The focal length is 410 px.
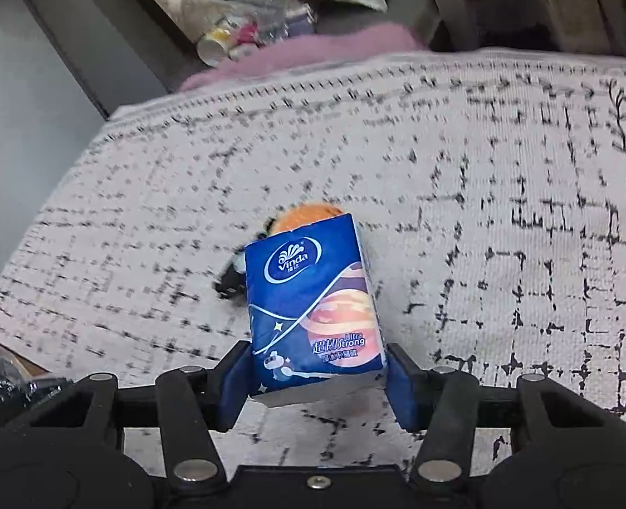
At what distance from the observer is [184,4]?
1.866 ft

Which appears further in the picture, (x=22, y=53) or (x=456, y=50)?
(x=22, y=53)

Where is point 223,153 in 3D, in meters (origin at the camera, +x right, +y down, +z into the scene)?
(-0.086, -0.096, 0.384)

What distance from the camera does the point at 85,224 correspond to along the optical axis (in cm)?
41.6

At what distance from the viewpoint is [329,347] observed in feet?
0.418

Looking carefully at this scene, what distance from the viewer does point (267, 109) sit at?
0.401 meters

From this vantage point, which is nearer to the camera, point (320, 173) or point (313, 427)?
point (313, 427)

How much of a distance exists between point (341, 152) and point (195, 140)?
179 mm

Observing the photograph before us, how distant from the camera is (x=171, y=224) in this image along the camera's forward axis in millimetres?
355

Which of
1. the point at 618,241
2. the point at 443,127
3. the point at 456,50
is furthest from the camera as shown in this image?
the point at 456,50

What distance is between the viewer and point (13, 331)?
36.6 centimetres

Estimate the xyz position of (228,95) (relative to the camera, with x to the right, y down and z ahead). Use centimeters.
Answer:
(-9.7, -18.1, 44.4)

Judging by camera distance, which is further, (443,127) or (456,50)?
(456,50)

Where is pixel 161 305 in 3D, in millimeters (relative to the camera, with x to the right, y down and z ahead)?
(-116, 39, 302)

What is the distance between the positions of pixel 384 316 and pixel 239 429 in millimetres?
101

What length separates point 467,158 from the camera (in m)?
0.272

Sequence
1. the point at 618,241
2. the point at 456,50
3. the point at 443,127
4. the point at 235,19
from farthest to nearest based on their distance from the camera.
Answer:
the point at 235,19
the point at 456,50
the point at 443,127
the point at 618,241

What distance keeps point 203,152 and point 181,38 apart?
1.244 feet

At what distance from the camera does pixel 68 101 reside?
1301 mm

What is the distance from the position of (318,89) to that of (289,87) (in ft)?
0.119

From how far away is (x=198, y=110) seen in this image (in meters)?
0.449

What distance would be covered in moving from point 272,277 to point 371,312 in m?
0.039

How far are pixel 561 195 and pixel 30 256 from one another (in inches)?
21.54
